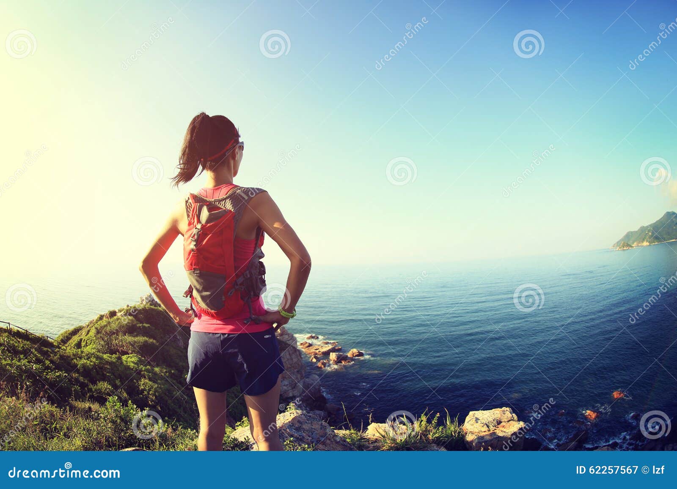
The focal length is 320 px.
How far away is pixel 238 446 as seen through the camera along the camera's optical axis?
13.8 ft

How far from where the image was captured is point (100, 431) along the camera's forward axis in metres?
4.25

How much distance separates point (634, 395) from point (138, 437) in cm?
4938

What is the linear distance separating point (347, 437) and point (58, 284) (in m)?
34.0

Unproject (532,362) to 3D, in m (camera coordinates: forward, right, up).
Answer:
(46.34, 28.28, -17.25)

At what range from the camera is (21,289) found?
7250 mm

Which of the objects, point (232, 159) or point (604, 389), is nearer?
point (232, 159)

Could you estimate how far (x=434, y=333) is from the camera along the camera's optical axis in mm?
55000

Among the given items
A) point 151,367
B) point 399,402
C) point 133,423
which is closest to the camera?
point 133,423

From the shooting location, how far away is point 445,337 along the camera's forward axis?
177ft

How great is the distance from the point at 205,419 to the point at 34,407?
181 inches

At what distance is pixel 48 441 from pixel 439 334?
56570 millimetres

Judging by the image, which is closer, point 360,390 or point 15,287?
point 15,287

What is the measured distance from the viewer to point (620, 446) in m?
25.1

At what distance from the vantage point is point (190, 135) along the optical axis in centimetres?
214

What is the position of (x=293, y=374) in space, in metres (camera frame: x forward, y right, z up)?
(27.41, -3.86, -11.22)

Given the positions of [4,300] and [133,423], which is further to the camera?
[4,300]

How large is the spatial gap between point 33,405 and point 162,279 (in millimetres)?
4545

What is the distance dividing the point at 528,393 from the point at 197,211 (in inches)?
1729

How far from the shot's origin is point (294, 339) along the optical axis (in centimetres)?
3053

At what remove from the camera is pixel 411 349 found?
155ft

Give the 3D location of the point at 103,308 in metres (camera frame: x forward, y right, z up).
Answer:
(20.39, -15.08, -4.11)

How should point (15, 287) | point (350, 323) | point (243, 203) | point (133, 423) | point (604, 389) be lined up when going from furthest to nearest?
point (350, 323)
point (604, 389)
point (15, 287)
point (133, 423)
point (243, 203)
